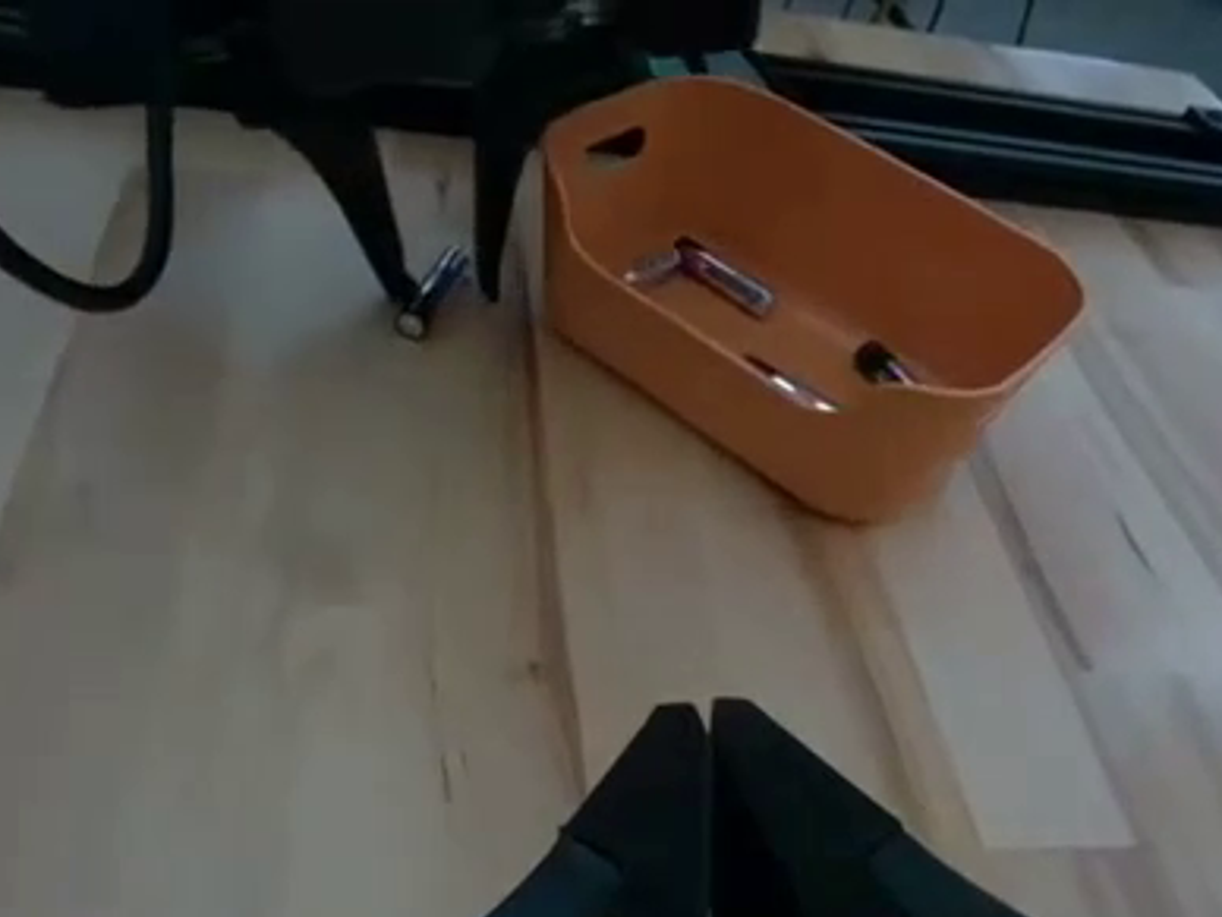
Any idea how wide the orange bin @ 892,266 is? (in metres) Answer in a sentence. The breadth of the orange bin @ 892,266 is about 0.154 metres.
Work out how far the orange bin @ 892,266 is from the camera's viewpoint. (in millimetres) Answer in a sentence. The orange bin @ 892,266 sits 338 millimetres from the camera.
